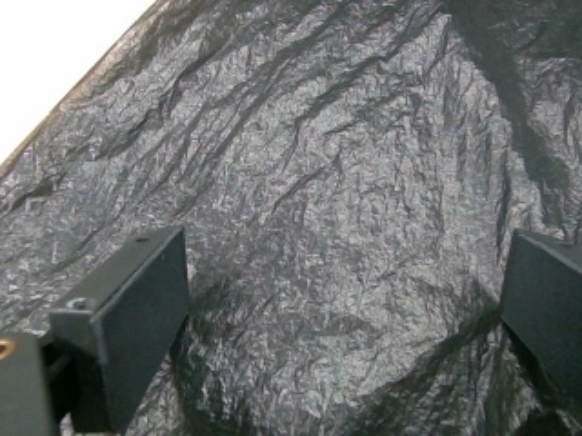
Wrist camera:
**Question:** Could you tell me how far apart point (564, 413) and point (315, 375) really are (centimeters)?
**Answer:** 5.2

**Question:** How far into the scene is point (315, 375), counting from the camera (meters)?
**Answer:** 0.097

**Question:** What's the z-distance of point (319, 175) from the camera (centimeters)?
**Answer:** 12.5

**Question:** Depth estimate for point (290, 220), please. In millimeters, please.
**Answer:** 118

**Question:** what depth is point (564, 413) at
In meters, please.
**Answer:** 0.076

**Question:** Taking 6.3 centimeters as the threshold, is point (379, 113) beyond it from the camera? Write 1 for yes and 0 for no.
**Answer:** 1

